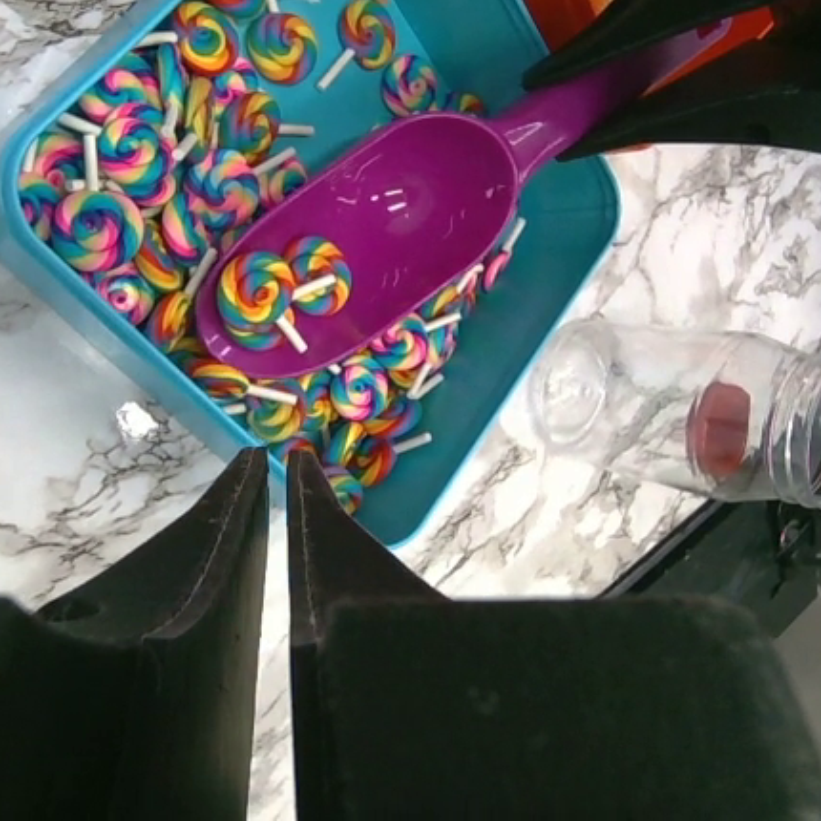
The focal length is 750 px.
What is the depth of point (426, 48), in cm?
31.0
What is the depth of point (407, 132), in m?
0.254
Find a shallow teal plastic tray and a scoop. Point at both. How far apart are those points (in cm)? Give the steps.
Shallow teal plastic tray: pixel (455, 4), depth ≈ 28.2 cm
Scoop: pixel (421, 199), depth ≈ 27.2 cm
Difference in the image plane ≈ 7.8 cm
Depth difference = 28.2 − 27.2 = 1.0 cm
Distance = √(difference in the image plane² + depth difference²) = √(7.8² + 1.0²) = 7.9 cm
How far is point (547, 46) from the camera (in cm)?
30.3
